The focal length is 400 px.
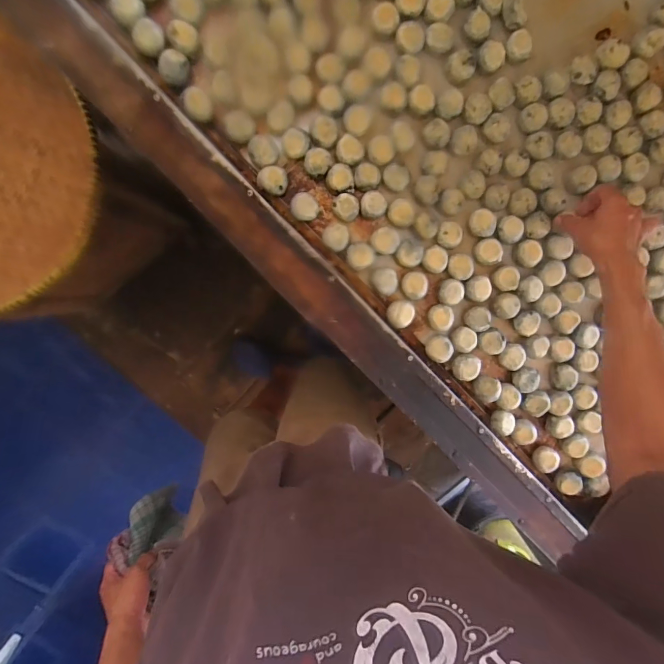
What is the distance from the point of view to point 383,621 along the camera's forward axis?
252 millimetres

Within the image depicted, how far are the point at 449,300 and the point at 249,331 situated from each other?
930 millimetres

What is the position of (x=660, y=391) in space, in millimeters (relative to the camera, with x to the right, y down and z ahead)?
(312, 56, 377)

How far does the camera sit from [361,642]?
0.25 m

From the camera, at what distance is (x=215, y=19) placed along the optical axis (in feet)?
1.75

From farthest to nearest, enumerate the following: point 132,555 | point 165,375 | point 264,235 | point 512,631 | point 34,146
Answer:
1. point 165,375
2. point 34,146
3. point 132,555
4. point 264,235
5. point 512,631

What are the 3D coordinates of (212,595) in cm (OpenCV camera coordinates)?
(-9.3, 20.4, 30.8)

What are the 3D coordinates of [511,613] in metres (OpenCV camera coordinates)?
(0.103, 0.162, 0.229)

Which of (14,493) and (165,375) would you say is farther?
(14,493)

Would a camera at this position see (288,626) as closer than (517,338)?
Yes

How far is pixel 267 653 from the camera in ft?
0.79

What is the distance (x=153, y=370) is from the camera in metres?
1.36

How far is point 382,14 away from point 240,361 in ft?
3.59

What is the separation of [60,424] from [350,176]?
1.66 m

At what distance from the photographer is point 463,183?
57.0 cm

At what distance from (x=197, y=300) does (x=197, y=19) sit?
0.92 m

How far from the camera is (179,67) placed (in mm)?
520

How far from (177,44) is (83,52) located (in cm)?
11.1

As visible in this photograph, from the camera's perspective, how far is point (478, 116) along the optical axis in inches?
21.69

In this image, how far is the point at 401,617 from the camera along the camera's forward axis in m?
0.25

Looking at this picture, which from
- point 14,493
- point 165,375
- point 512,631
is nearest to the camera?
point 512,631

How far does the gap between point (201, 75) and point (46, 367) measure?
1573 millimetres

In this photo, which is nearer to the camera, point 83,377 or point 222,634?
point 222,634
